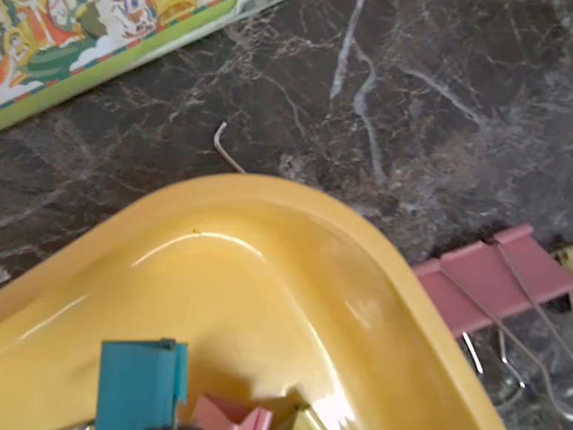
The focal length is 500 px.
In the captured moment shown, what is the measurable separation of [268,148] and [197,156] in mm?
26

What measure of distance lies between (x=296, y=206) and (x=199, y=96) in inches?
2.95

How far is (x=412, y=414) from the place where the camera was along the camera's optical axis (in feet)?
0.53

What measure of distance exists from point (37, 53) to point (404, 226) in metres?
0.14

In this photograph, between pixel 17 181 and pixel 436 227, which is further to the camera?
pixel 436 227

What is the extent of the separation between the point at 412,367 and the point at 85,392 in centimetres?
10.4

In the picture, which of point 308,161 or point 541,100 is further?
point 541,100

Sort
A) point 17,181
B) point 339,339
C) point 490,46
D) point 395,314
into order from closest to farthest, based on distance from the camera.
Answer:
point 395,314
point 17,181
point 339,339
point 490,46

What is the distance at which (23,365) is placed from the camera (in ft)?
0.52

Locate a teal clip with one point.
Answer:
(137, 399)

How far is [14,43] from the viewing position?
0.481 feet

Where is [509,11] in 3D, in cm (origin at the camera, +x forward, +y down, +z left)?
(20.5, -7.3, -8.1)

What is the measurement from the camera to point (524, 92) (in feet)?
0.69

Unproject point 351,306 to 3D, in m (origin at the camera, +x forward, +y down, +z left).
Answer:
(0.163, 0.025, -0.018)

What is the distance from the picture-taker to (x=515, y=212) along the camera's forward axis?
21.1 cm

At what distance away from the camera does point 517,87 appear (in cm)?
20.8

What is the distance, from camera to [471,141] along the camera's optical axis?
204mm

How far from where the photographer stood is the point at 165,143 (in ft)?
0.56
